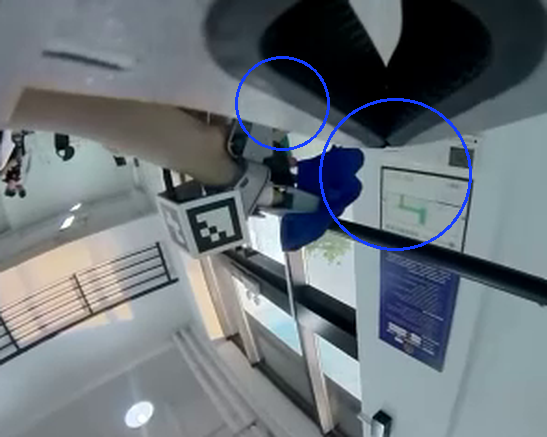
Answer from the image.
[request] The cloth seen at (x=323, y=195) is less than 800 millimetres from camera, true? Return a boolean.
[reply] true
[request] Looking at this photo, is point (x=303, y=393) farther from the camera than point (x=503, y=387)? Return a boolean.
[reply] true
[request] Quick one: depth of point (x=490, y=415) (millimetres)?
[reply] ~593 millimetres
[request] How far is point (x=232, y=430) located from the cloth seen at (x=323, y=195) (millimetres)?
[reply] ~4158 millimetres
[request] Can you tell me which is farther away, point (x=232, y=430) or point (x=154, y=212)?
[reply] point (x=154, y=212)
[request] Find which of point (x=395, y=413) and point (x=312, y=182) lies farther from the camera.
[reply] point (x=395, y=413)
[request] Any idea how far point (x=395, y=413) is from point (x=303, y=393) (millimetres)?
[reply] ~2508 millimetres
